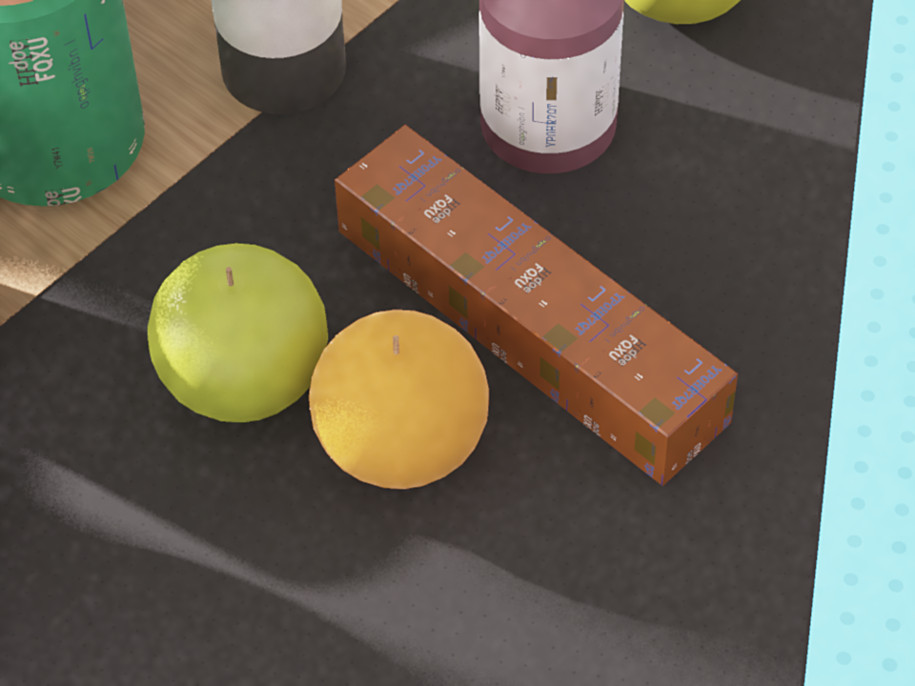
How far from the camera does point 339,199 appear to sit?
1.113 m

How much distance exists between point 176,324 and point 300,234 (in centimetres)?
12.1

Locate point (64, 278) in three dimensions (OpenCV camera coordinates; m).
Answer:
(-0.178, -0.029, 1.123)

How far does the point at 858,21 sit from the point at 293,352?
0.353 metres

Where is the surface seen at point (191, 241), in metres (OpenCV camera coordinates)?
(-0.122, -0.046, 1.134)

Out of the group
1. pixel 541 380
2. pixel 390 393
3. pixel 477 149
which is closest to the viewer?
pixel 390 393

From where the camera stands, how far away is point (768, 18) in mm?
1208

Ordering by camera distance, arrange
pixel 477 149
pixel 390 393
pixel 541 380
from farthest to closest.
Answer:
pixel 477 149
pixel 541 380
pixel 390 393

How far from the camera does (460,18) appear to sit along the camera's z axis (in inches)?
47.67

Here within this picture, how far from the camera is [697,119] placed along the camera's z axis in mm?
1172

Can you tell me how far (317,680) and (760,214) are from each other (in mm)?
307

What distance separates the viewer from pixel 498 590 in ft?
3.370

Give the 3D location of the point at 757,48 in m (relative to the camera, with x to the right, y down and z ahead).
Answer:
(0.144, -0.142, 1.197)

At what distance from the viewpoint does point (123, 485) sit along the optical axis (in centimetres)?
105.9

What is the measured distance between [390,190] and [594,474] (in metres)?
0.157

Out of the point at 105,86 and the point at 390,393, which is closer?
the point at 390,393

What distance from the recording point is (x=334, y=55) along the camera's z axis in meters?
1.164

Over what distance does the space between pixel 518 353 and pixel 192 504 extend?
15.5 centimetres

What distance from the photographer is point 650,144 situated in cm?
116.4

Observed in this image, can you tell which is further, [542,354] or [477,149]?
[477,149]

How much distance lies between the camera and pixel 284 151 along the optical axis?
116.4 cm

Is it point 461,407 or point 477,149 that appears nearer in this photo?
point 461,407

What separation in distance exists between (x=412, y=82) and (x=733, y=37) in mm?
157
